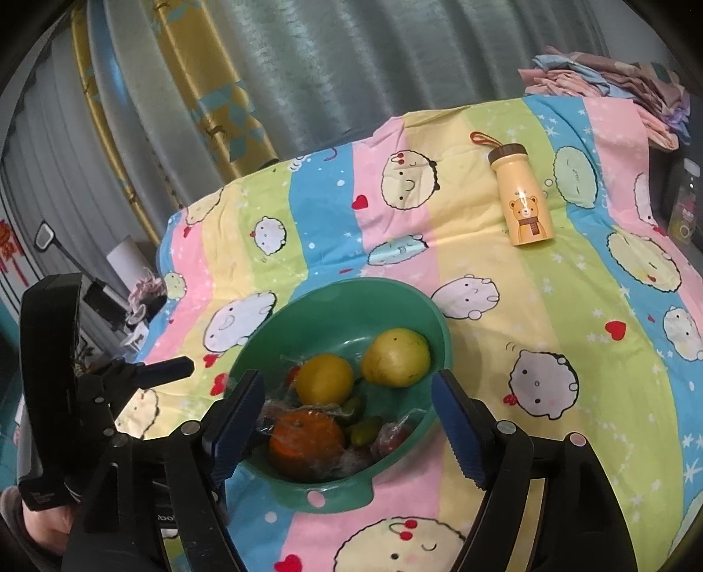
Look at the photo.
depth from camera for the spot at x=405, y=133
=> ~35.1cm
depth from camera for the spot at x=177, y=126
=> ~72.2cm
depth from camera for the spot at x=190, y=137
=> ~76.8cm
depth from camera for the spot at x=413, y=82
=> ~62.7cm
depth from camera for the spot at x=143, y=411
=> ~36.2cm
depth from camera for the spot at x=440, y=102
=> ~65.5cm
